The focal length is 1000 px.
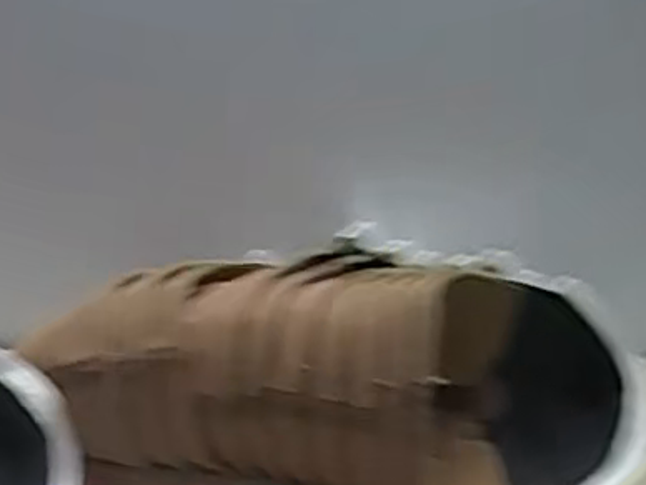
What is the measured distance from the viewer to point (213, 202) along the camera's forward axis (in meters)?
1.031

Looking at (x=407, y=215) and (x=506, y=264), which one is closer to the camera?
(x=506, y=264)

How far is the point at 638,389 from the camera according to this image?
2.704ft

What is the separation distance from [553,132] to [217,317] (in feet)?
1.384

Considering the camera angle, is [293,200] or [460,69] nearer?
[460,69]

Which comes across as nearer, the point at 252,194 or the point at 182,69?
the point at 182,69

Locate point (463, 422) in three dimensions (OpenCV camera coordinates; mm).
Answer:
(106, 136, 766)

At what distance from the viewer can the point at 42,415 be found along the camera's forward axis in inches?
28.93

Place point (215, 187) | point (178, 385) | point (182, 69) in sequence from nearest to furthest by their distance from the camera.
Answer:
1. point (178, 385)
2. point (182, 69)
3. point (215, 187)

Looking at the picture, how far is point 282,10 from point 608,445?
40.6 centimetres

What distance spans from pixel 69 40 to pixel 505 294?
0.387 metres

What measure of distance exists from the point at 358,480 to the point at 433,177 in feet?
1.247

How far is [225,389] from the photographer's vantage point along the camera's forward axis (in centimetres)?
70.5

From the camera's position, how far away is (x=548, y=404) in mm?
787

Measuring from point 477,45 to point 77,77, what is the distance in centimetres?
32.1

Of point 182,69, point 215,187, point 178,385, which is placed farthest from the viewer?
point 215,187

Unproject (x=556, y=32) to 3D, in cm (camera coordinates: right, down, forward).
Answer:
(19.1, -17.2, 85.1)

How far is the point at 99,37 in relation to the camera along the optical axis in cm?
74.9

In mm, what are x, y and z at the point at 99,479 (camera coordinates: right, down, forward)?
(-181, 192, 789)

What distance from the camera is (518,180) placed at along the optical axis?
3.426ft

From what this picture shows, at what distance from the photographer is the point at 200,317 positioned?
2.406ft

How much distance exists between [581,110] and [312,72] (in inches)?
12.08

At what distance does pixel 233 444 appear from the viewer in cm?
72.8
